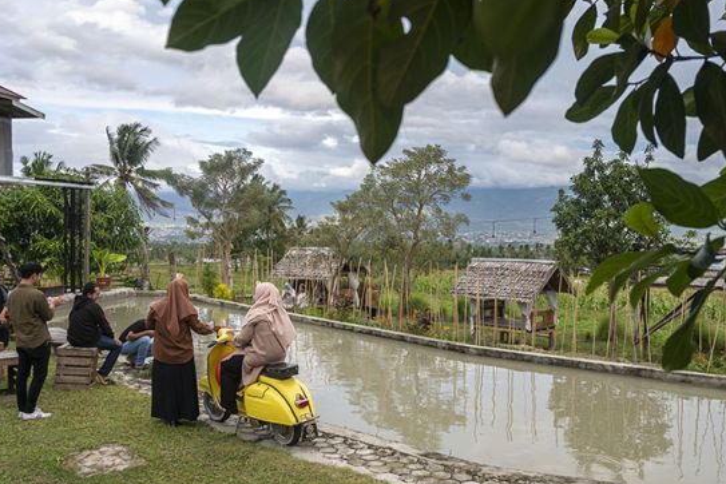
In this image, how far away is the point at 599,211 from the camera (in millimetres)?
11935

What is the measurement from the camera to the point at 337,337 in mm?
12235

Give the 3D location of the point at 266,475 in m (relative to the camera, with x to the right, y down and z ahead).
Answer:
(-0.60, 1.48, 4.30)

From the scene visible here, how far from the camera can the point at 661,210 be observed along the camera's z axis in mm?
622

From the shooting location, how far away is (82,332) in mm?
6712

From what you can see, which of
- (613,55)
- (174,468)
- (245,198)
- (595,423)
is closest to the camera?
(613,55)

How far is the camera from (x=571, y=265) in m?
13.1

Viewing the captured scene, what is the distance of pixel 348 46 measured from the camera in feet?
1.41

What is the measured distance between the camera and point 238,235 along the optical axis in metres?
21.2

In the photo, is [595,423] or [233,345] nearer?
[233,345]

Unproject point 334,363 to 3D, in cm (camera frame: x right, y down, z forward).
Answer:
(-40, 177, 982)

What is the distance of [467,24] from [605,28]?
796 millimetres

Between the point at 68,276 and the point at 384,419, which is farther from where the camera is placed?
the point at 68,276

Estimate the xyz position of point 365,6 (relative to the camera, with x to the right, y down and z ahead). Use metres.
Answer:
(0.00, -0.15, 0.42)

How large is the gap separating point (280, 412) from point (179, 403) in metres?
1.00

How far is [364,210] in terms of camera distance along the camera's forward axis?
47.3 feet

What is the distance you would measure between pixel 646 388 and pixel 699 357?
4.98 feet

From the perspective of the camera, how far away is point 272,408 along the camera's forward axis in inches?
194

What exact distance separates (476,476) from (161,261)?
24057 millimetres

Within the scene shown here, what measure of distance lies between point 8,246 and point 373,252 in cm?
922

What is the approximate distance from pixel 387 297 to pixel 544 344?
449 cm

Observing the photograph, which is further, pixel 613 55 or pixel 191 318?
pixel 191 318

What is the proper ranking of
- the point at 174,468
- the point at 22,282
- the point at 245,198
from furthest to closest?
the point at 245,198
the point at 22,282
the point at 174,468
